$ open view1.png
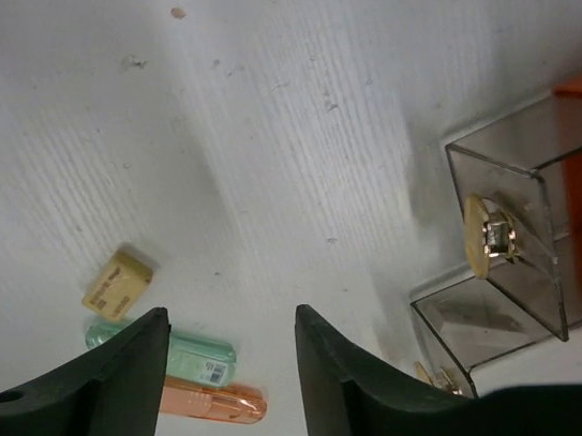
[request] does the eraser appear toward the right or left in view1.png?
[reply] Left.
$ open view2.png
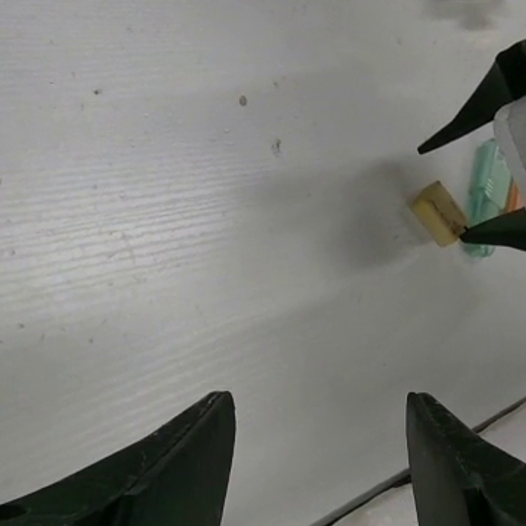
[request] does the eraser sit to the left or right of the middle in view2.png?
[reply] Right.
